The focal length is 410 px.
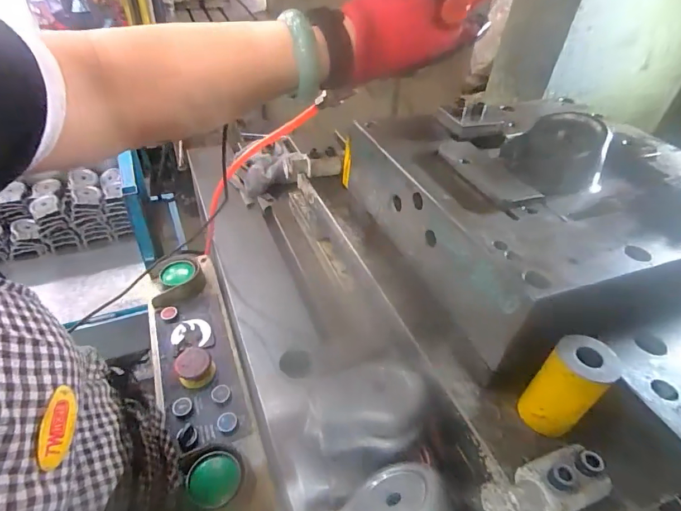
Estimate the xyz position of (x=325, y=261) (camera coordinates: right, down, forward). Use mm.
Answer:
(-30, 12, 752)

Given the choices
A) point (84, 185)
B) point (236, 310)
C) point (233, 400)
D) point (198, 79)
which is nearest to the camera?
point (198, 79)

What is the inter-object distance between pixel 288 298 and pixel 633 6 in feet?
3.394

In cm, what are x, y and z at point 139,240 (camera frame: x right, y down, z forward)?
(-69.0, -5.0, 137.1)

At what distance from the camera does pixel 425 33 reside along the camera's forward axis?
1.189 feet

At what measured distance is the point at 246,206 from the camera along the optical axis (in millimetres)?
898

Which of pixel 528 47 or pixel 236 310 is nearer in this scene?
pixel 236 310

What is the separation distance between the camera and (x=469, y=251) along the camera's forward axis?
0.433 m

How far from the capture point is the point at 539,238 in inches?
17.16

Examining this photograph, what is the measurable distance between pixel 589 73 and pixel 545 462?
3.471ft

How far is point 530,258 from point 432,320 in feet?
0.512

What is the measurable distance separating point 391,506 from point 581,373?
0.208m

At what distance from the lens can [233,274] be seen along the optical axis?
2.415 ft

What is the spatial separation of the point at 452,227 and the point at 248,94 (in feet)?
0.796

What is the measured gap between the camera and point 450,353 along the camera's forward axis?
48.9cm

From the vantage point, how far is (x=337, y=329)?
0.640 metres

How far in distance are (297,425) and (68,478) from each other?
322 mm

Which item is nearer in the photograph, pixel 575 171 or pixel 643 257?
pixel 643 257

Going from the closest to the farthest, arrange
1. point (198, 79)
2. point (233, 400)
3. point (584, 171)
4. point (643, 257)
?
point (198, 79) < point (643, 257) < point (584, 171) < point (233, 400)

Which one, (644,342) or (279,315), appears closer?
(644,342)

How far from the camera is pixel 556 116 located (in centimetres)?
56.2

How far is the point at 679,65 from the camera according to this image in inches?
47.36

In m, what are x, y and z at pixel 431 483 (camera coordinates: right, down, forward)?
(0.085, 0.216, 0.386)
